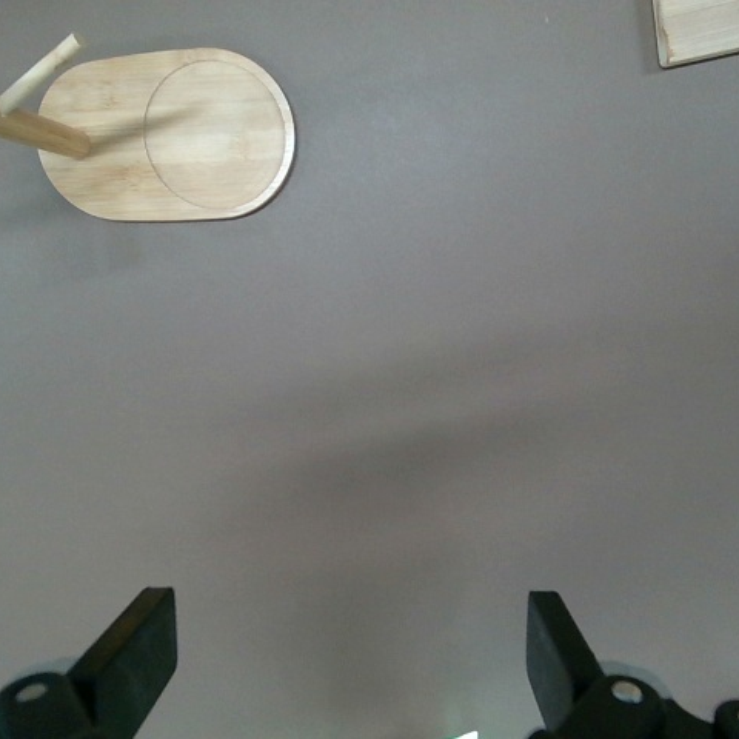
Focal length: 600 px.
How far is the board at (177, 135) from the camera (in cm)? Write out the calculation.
Actual size ≈ 17.3 cm
Endpoints: (90, 139), (293, 130)
Size in the image = √((293 - 90)² + (139 - 130)²) = 203 px
Depth = focal length × actual size / size in the image = 600 × 17.3 / 203 = 51.1 cm
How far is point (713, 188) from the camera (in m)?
0.520
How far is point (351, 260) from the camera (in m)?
0.533
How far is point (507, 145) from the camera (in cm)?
51.2
